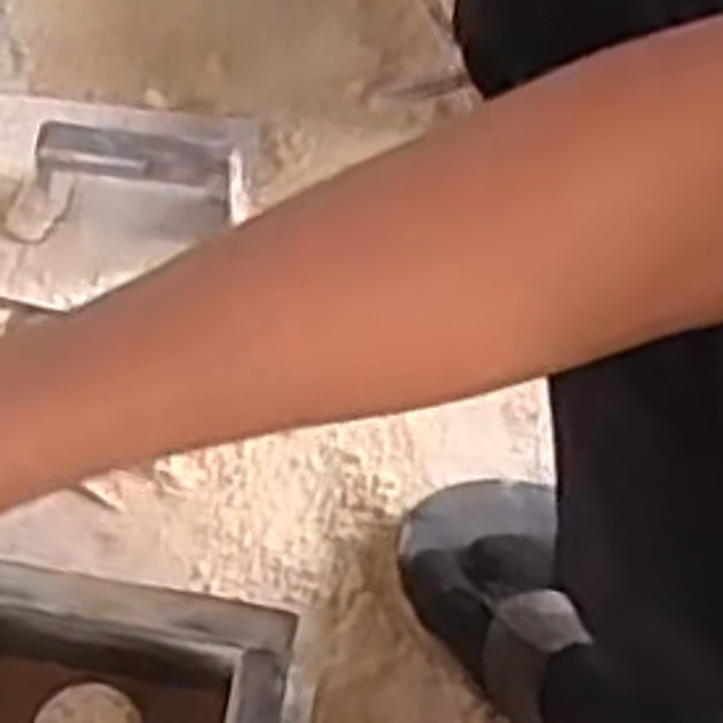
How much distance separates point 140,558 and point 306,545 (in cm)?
8.3

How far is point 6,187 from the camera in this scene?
820mm

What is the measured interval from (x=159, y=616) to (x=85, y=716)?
48mm

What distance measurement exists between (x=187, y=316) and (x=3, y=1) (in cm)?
54.9

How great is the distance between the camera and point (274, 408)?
429mm

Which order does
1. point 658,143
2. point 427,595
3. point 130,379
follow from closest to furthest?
point 658,143, point 130,379, point 427,595

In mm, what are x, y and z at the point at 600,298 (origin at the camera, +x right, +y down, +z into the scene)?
(61, -16, 383)

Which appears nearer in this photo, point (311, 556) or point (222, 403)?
point (222, 403)

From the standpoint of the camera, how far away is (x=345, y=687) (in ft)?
2.379

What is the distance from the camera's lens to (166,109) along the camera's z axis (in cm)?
85.6

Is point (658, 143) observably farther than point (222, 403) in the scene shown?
No

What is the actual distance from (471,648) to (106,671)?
0.167 meters

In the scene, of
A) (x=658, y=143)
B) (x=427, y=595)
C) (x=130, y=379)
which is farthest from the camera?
(x=427, y=595)

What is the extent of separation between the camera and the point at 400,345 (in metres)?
0.408

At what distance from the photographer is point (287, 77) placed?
88.5 cm

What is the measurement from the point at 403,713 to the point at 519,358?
0.353 m

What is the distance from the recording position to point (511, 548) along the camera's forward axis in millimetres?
725

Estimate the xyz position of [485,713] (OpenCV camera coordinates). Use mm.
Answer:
(57, 164, 710)

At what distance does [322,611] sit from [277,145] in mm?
277

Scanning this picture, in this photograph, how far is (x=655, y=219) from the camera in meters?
0.361

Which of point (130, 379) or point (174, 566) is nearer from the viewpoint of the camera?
point (130, 379)

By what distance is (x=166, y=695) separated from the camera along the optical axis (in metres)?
0.670

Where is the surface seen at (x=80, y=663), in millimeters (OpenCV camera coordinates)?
(-128, 137, 673)
